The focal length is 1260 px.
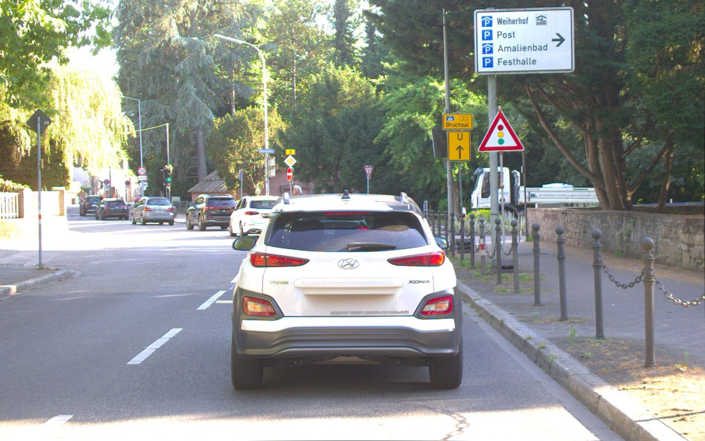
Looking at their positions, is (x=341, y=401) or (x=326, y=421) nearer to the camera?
(x=326, y=421)

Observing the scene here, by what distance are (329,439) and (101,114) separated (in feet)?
121

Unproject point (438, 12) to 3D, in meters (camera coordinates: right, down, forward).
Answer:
(2.33, -5.34, 33.20)

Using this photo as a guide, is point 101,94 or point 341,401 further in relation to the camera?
point 101,94

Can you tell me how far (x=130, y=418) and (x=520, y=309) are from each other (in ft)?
26.1

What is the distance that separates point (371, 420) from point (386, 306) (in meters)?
0.99

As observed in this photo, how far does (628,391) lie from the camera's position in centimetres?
927

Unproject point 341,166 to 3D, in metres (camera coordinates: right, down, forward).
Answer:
(-0.51, -2.78, 71.41)

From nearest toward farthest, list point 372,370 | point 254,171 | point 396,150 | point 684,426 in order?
point 684,426
point 372,370
point 396,150
point 254,171

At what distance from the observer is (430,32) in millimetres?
33381

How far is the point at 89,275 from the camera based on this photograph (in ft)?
86.6

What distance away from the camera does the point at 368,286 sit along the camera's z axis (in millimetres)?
9264

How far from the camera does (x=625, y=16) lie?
96.0ft

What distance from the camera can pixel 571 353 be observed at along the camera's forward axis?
1159 cm

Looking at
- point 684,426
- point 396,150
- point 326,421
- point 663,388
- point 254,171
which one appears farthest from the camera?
point 254,171

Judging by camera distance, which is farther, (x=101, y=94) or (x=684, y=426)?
(x=101, y=94)

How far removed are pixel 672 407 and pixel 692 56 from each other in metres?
14.6

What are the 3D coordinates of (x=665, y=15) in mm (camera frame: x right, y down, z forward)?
(5820, -3667, 23201)

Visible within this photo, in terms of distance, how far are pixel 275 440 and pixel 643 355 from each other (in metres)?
4.44

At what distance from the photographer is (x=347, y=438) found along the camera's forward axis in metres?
8.03

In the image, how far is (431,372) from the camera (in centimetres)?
973

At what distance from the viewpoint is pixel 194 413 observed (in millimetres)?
8988

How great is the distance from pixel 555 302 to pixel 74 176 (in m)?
34.6
